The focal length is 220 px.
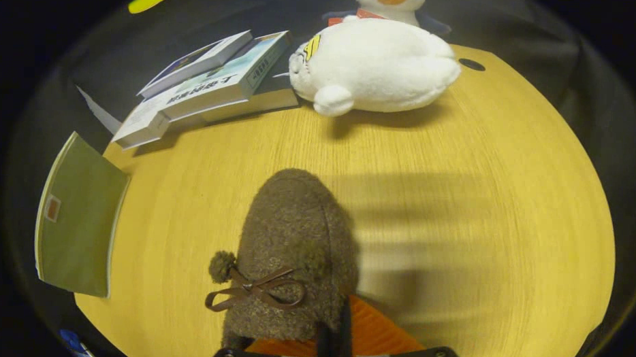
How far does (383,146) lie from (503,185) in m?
0.145

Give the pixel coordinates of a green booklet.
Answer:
[77, 219]

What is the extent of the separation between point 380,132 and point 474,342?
272mm

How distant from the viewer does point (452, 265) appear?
0.482 ft

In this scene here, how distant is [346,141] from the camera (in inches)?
9.56

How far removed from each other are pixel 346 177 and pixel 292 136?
97mm

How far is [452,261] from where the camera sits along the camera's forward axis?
149 millimetres

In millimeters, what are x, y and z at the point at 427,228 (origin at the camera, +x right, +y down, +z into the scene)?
(96, 49, 170)

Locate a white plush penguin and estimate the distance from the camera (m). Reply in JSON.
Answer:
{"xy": [376, 60], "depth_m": 0.165}

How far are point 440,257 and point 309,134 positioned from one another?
0.207 meters

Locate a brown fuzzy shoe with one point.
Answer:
[291,243]

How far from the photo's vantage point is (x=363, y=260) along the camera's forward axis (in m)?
0.168

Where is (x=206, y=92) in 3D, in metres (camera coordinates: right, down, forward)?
(-0.151, -0.138, 0.248)

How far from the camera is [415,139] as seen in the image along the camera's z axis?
0.226 m

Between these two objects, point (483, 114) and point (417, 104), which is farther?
point (483, 114)

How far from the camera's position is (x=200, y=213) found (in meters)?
0.233

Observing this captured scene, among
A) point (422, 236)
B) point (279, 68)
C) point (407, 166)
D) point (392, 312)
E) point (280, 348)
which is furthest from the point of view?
point (279, 68)

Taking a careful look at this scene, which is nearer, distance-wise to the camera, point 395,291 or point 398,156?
point 395,291

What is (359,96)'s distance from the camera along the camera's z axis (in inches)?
7.70

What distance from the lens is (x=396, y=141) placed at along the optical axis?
0.751 ft

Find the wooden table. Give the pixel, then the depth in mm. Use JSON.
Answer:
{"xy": [492, 230], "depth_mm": 153}
